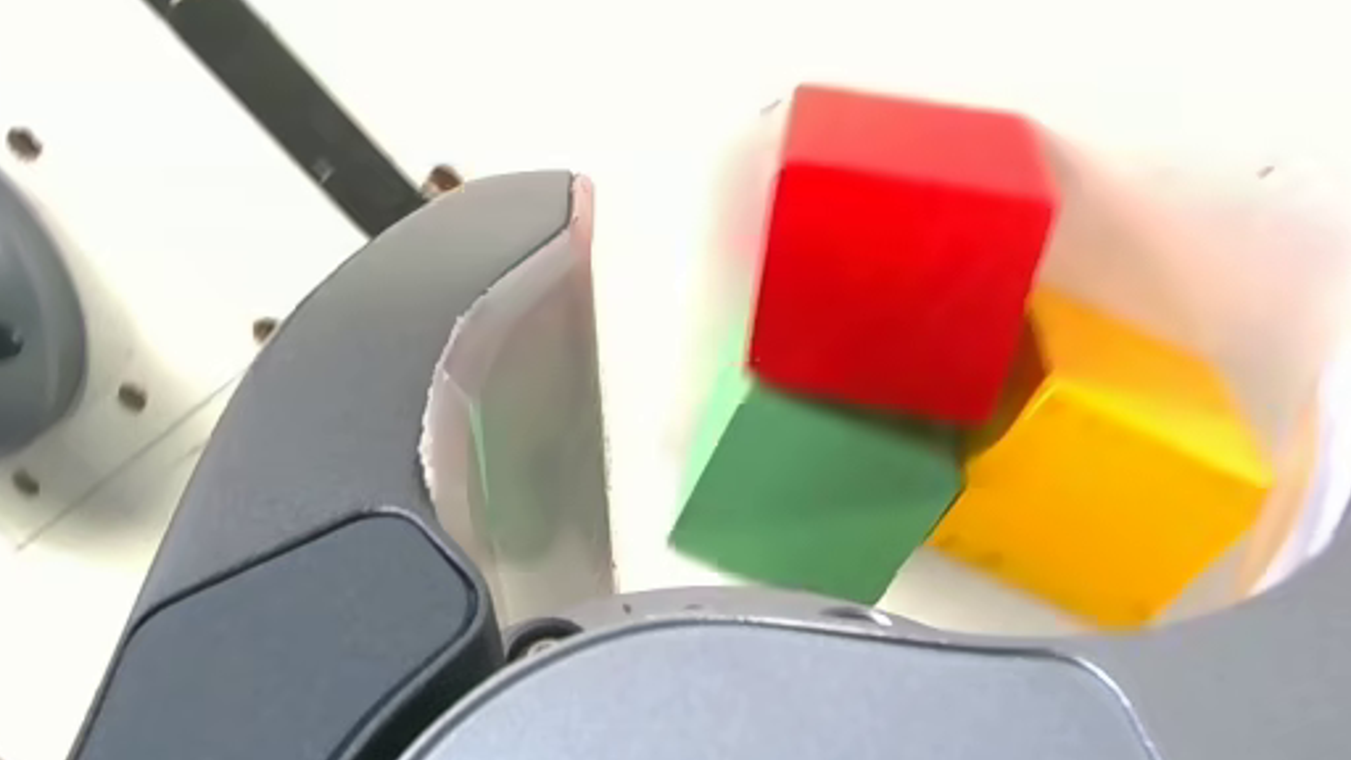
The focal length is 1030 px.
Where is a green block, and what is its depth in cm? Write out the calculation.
Location: (816, 489)
Opposite edges: (704, 469), (935, 524)
Apparent size = sqrt((935 - 704)^2 + (524 - 469)^2) = 237 px
True size: about 4.1 cm
Distance = focal length * true size / apparent size = 1030 * 4.1 / 237 = 17.8 cm
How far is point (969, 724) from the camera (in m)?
0.05
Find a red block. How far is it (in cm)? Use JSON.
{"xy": [901, 249], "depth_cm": 15.4}
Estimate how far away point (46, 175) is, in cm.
24.0
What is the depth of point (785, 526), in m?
0.18
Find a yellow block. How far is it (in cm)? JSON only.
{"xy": [1106, 463], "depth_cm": 16.6}
